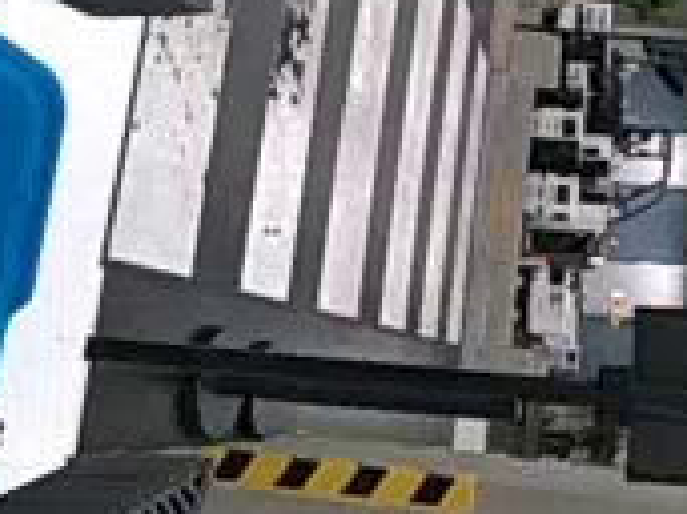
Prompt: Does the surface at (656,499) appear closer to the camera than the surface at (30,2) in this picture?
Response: no

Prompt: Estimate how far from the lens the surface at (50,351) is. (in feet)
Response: 2.1 feet

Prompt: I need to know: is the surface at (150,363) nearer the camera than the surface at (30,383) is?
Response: no

